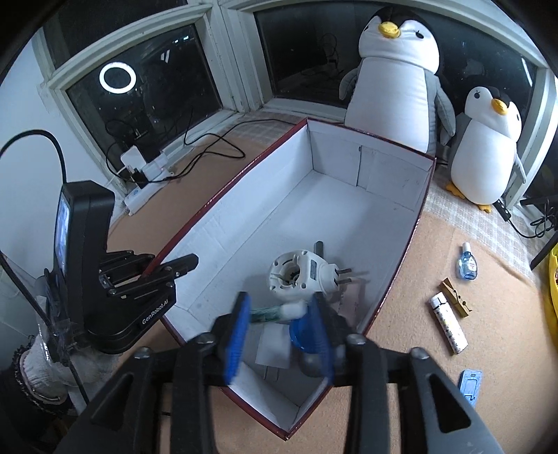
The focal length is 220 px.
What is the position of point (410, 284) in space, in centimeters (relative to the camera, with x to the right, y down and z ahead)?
(16.1, 5.1, 22.8)

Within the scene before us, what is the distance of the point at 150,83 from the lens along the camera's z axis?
340 millimetres

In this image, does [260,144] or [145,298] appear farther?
[260,144]

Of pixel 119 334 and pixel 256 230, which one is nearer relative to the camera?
pixel 119 334

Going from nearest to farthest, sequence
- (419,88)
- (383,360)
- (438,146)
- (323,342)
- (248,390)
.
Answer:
(383,360)
(323,342)
(248,390)
(419,88)
(438,146)

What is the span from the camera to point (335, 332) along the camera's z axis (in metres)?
0.083

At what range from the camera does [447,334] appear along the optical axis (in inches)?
7.00

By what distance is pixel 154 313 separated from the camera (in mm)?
136

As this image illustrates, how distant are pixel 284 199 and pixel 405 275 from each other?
0.681ft

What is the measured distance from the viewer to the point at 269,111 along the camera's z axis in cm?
52.8

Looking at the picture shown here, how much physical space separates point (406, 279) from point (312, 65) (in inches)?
35.17

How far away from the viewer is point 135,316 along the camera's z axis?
11.8 cm

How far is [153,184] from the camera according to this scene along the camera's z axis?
40.2cm

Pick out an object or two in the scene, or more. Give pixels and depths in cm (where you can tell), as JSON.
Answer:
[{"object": "blue cap", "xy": [300, 331], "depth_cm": 19.3}, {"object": "white lighter", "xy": [450, 323], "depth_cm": 18.1}, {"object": "desk", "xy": [420, 331], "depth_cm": 19.5}, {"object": "wooden clothespin", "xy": [454, 297], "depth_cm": 19.4}, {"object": "white plug adapter", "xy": [300, 272], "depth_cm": 20.6}, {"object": "small blue bottle", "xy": [466, 268]}]

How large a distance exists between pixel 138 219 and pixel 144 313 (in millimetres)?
342

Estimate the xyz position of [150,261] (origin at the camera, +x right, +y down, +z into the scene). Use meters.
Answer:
(-0.133, 0.019, 0.192)

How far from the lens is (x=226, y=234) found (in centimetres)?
25.8

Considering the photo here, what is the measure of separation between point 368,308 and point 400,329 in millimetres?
47
